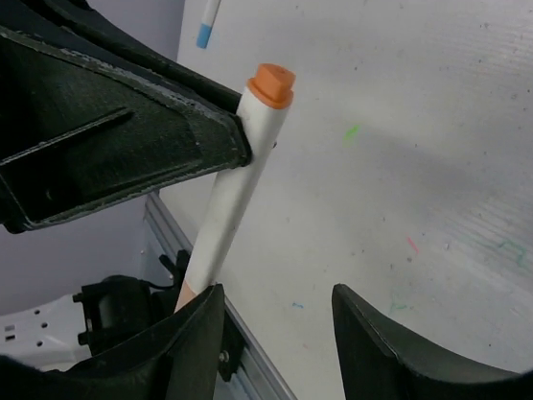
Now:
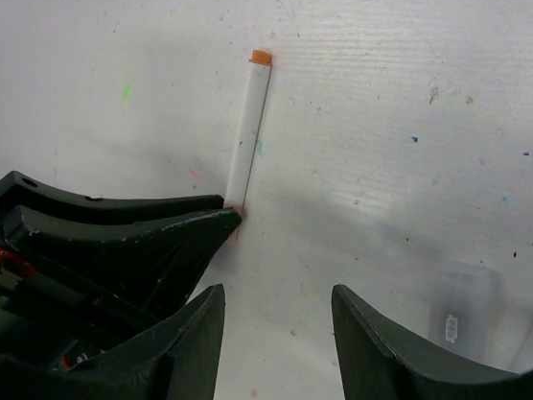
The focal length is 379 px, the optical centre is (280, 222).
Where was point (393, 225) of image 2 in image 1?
out of view
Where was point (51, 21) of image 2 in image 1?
[281, 38]
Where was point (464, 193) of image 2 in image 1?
out of view
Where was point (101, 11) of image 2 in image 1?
[344, 43]
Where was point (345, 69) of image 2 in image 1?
out of view
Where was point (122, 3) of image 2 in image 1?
[375, 42]
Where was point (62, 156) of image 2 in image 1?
hidden
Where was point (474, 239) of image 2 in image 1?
out of view
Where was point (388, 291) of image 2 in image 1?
out of view
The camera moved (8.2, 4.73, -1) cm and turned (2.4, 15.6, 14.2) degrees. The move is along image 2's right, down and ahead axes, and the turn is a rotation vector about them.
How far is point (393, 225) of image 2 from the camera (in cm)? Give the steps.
Same point in image 1: out of view, so can't triangulate
Estimated depth ≈ 18.8 cm
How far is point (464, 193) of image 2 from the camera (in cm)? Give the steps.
Same point in image 1: out of view, so can't triangulate
Estimated depth ≈ 16.6 cm
